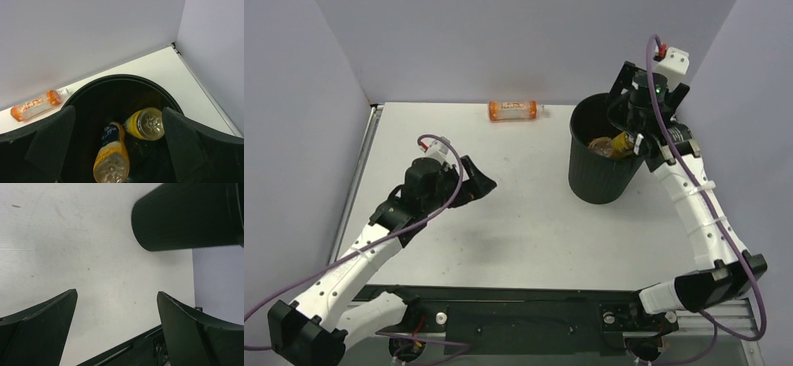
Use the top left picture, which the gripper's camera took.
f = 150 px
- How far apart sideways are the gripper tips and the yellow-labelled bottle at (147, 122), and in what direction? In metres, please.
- right 0.056 metres
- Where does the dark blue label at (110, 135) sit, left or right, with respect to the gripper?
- left
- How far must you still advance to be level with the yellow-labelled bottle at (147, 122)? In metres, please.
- 0.067 metres
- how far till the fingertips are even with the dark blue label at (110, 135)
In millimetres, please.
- 67 millimetres
